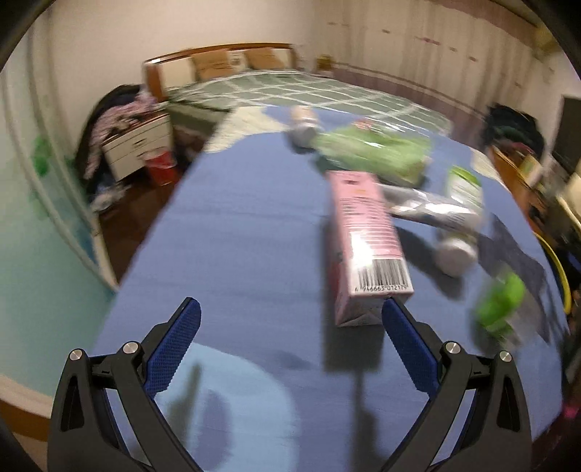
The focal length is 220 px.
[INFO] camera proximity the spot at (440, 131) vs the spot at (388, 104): The spot at (440, 131)
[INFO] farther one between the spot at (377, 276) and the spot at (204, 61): The spot at (204, 61)
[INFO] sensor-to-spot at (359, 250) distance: 4.9 inches
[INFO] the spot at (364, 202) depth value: 6.0 inches
